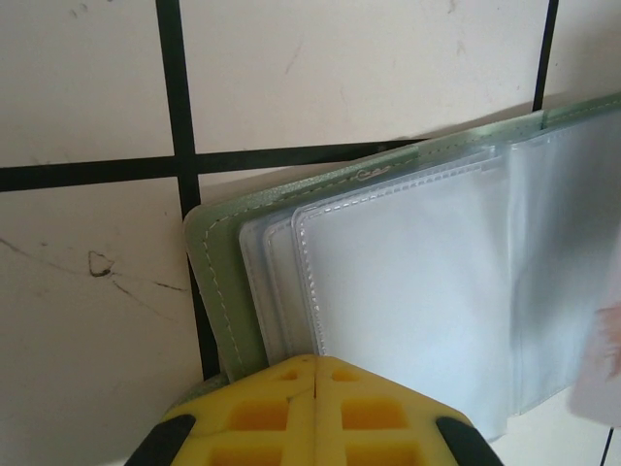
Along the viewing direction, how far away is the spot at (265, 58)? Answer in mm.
It's about 75 millimetres away.

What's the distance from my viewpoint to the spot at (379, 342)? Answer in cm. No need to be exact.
I'd estimate 10 centimetres.

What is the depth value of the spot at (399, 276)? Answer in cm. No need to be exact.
It's roughly 10 centimetres from the lens.

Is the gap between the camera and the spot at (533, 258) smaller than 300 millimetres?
yes

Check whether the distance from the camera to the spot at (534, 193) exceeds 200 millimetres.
no

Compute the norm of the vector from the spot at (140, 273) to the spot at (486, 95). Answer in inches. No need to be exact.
Close to 4 inches.

